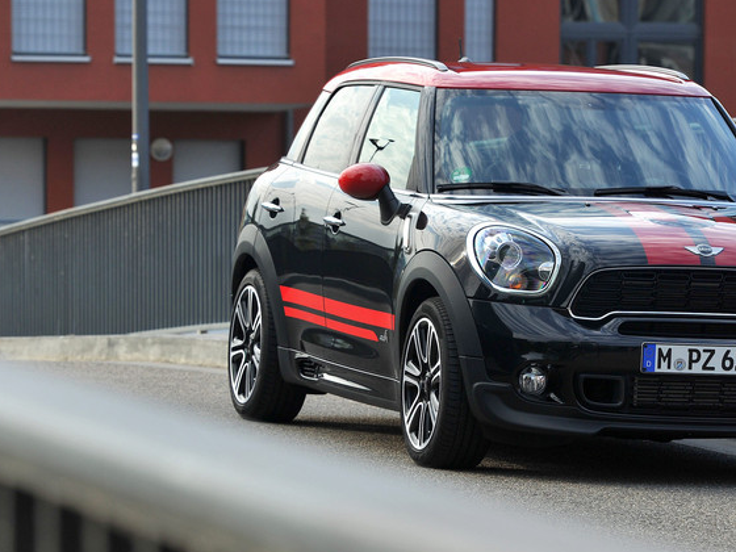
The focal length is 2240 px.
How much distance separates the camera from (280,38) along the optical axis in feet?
115

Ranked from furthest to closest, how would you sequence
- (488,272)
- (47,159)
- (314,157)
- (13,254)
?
(47,159) > (13,254) > (314,157) > (488,272)

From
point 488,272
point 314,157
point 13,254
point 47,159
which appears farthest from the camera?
point 47,159

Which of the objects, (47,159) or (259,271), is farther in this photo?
(47,159)

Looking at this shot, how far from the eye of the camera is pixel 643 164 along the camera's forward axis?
411 inches

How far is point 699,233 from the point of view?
9360 mm

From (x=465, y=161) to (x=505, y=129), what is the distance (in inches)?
12.0

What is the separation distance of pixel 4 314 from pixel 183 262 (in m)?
3.25

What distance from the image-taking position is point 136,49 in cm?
2859

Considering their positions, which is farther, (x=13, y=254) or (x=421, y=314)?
(x=13, y=254)

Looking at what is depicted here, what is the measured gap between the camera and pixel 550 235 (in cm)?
923

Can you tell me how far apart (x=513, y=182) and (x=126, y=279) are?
11.3 metres

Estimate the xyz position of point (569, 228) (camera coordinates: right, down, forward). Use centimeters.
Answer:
(83, -20, 930)

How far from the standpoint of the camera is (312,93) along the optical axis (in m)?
34.9

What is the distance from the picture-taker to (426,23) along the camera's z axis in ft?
118

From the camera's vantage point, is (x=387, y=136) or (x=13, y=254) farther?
(x=13, y=254)

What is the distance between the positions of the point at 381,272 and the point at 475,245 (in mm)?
906

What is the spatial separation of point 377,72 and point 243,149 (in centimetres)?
2524

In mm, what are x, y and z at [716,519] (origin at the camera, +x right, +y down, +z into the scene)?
(1312, 917, 8448)

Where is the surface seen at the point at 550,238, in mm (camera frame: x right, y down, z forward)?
(744, -153, 9216)

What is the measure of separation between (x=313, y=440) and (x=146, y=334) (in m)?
7.07

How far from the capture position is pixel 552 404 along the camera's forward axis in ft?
30.4

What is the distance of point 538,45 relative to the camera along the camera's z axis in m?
36.6
